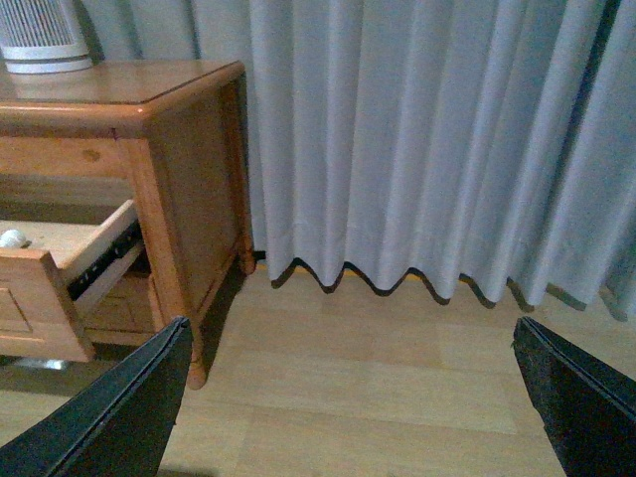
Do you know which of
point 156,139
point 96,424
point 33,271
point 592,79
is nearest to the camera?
point 96,424

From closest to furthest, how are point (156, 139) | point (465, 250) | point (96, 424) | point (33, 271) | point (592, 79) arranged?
point (96, 424) < point (33, 271) < point (156, 139) < point (592, 79) < point (465, 250)

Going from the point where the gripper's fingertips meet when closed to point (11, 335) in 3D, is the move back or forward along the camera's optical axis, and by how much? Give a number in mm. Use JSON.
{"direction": "forward", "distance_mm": 317}

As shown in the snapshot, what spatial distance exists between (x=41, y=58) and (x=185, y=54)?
0.797 ft

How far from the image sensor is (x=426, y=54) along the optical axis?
0.673m

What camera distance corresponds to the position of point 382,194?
0.848 m

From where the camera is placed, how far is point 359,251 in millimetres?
945

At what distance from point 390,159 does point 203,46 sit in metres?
0.420

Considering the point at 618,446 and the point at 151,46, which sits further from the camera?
the point at 151,46

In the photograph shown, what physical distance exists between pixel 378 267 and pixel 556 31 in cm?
55.9

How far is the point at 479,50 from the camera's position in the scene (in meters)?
0.662

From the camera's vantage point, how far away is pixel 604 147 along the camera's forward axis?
0.723 metres

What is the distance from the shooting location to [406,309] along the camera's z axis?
92.2 centimetres

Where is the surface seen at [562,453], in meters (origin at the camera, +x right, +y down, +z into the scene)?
(0.053, 0.045, 0.084)

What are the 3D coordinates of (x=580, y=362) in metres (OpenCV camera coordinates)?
(0.054, 0.024, 0.080)

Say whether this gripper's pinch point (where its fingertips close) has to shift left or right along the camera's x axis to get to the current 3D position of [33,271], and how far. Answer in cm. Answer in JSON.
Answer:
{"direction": "left", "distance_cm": 27.8}

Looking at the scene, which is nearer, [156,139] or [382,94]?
[156,139]

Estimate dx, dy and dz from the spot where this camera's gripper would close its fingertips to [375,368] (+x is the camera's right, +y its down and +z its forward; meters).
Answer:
(0.104, 0.223, 0.673)

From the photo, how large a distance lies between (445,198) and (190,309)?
0.543 m

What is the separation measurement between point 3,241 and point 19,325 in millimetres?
207

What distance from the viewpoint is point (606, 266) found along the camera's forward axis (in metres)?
0.815

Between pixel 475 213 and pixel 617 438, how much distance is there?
2.834ft

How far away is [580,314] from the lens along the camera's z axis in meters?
0.904

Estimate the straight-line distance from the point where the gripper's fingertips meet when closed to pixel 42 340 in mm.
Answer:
447

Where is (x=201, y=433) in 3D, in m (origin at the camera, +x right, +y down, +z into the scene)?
(-0.194, 0.317, 0.653)

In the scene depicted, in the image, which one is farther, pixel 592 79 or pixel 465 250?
pixel 465 250

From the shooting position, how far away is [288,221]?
0.901 metres
